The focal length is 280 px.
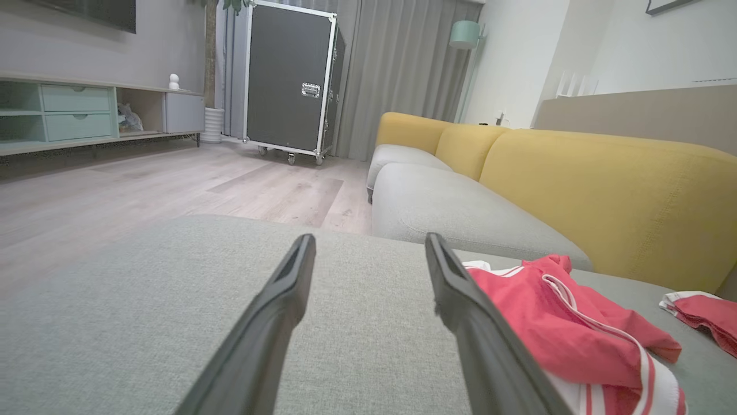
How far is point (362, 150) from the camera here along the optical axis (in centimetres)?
377.2

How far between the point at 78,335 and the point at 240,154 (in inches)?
112.02

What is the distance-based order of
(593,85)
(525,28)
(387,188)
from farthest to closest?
(525,28) → (593,85) → (387,188)

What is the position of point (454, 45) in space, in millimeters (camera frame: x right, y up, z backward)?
(939, 1924, -3057)

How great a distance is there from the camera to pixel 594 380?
221 millimetres

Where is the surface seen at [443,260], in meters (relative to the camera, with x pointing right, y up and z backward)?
(0.024, -0.013, -0.090)

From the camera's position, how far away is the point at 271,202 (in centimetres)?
167.0

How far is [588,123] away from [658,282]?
97.5 centimetres

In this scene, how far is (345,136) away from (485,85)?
5.797ft

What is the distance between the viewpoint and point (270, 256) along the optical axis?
1.246ft

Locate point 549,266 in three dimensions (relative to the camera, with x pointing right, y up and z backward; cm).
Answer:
(24.5, -6.3, -37.8)

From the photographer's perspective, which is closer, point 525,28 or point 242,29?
point 525,28

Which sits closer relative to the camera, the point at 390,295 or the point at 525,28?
the point at 390,295

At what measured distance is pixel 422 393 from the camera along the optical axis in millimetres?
225

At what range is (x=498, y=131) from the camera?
1718mm

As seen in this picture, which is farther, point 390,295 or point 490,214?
point 490,214

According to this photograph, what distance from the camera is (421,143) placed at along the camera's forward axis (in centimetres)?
286.6

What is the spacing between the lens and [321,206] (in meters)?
1.774

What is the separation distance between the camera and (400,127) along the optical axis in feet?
9.343

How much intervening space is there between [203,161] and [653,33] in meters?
2.964

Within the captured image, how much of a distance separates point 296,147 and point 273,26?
100.3 centimetres

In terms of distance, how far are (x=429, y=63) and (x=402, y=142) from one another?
4.350ft

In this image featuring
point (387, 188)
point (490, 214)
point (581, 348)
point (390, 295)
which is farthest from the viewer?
point (387, 188)
